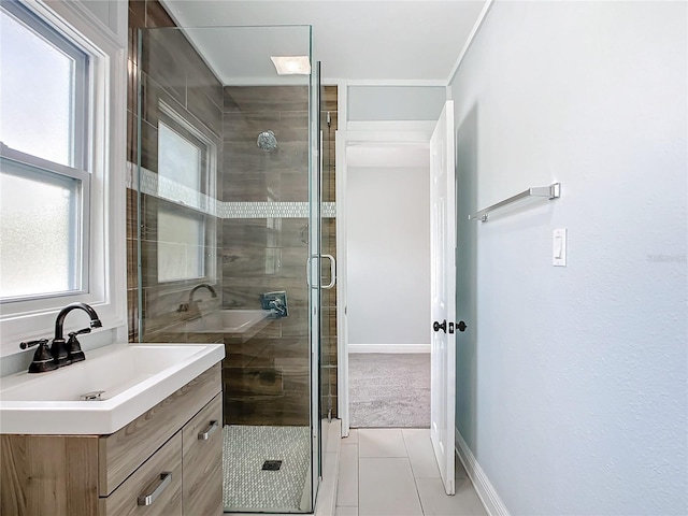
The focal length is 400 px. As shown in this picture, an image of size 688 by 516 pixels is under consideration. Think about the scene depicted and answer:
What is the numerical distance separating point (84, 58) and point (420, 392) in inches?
138

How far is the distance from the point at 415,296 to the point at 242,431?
3.62m

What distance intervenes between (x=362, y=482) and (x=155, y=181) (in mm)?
1993

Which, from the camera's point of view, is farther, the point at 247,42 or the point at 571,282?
the point at 247,42

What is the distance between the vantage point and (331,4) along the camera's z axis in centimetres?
210

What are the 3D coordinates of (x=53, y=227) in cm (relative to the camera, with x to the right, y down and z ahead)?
(-108, -11, 148)

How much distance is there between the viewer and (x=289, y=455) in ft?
6.93

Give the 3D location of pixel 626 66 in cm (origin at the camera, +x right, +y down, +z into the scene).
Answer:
(71, -48, 100)

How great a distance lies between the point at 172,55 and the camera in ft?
6.84

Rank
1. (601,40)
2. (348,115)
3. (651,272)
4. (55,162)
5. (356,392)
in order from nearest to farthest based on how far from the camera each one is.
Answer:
(651,272), (601,40), (55,162), (348,115), (356,392)

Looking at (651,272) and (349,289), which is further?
(349,289)

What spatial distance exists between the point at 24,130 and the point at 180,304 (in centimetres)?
102

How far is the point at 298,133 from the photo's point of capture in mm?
2154

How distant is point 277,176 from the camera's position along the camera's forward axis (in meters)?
2.21

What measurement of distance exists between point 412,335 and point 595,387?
432 cm

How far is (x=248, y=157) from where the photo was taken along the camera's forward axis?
7.31 ft

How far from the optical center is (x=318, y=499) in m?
1.97

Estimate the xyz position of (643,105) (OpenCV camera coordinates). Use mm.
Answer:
(706, -359, 942)

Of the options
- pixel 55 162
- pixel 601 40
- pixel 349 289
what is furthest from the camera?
pixel 349 289

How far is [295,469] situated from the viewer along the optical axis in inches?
81.0

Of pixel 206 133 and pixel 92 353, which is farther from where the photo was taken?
pixel 206 133

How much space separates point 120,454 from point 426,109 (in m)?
2.84

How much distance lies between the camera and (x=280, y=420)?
86.9 inches
